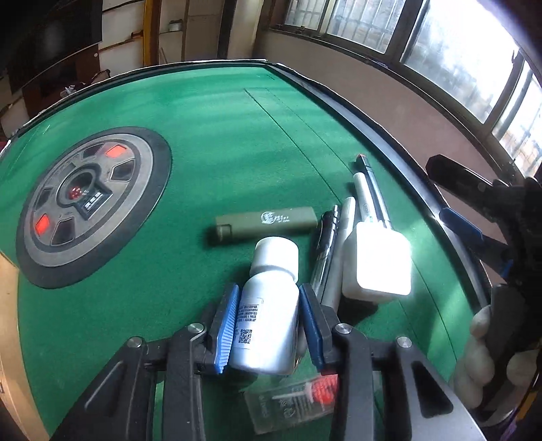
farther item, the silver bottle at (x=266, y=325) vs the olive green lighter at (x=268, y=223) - the olive green lighter
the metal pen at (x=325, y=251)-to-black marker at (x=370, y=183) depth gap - 0.061 meters
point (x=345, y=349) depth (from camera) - 0.065 meters
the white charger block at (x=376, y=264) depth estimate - 0.126 meters
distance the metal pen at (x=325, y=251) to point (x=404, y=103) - 1.035 meters
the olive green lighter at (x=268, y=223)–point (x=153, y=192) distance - 0.109 meters
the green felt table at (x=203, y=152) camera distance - 0.205 meters
